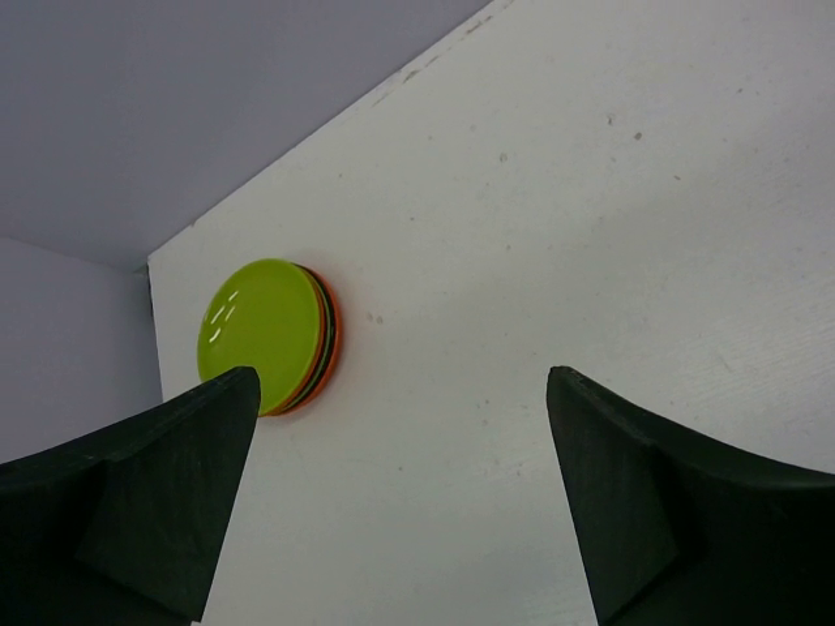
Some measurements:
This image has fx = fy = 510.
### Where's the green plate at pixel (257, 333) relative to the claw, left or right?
left

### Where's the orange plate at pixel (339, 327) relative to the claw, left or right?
left

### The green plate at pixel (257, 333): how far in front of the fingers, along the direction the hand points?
22.3 cm

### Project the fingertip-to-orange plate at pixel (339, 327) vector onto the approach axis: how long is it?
21.2 cm

